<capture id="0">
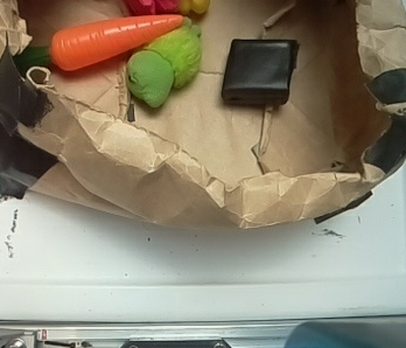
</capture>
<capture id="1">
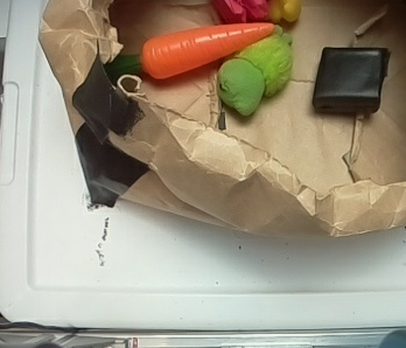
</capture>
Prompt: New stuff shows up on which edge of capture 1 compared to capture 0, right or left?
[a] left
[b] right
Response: a

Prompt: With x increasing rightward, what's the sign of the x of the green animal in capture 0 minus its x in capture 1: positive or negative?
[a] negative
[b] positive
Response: a

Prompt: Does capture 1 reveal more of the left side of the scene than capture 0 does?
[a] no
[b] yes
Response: b

